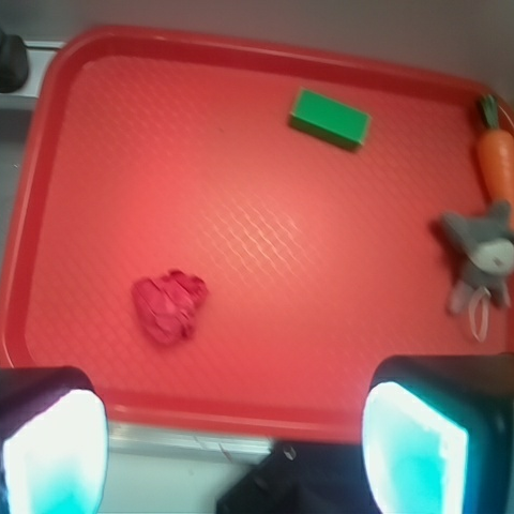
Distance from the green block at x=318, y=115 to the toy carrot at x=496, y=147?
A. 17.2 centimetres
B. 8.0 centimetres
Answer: A.
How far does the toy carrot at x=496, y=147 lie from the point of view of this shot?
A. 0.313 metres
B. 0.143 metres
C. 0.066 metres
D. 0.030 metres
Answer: A.
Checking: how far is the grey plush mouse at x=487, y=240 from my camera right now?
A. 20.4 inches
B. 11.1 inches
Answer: B.
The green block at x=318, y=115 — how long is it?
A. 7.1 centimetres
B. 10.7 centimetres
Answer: A.
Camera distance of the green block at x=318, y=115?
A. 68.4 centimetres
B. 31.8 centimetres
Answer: B.
